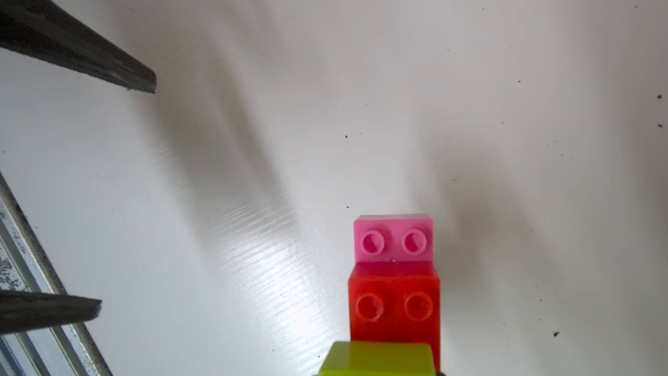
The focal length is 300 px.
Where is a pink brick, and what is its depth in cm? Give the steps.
Location: (390, 238)
Endpoints: (354, 239), (432, 237)
Span in the image = √((432 - 354)² + (239 - 237)²) = 78 px
Real span ≈ 2.8 cm
Depth = focal length × real span / span in the image = 300 × 2.8 / 78 = 10.8 cm
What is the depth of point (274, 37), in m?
0.206
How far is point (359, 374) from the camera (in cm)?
7.8
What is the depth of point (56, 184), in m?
0.226
